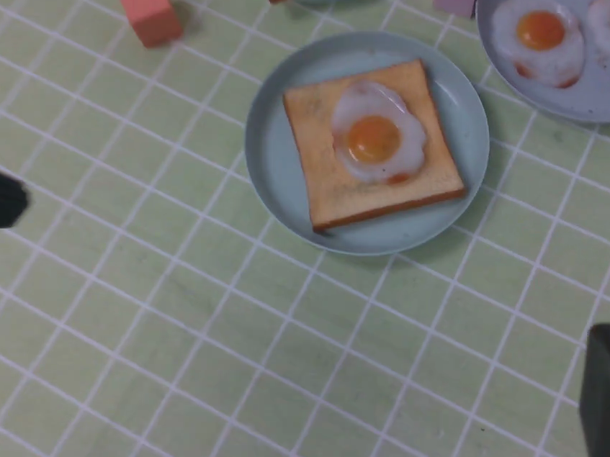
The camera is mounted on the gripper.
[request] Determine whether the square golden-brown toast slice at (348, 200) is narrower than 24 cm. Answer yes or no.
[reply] yes
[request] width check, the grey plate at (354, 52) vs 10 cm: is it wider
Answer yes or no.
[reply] yes
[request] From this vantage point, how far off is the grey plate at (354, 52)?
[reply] roughly 53.8 cm
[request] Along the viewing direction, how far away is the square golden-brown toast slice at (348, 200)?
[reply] roughly 47.8 cm
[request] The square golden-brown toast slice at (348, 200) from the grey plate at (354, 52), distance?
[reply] roughly 13.7 cm
